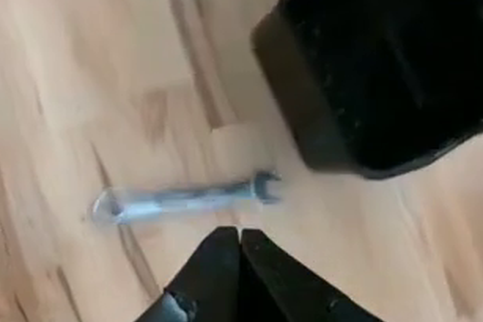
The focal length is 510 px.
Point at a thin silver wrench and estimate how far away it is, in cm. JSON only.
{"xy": [121, 208], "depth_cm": 27.6}
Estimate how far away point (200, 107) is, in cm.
30.2
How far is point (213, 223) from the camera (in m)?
0.292
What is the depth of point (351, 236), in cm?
32.3
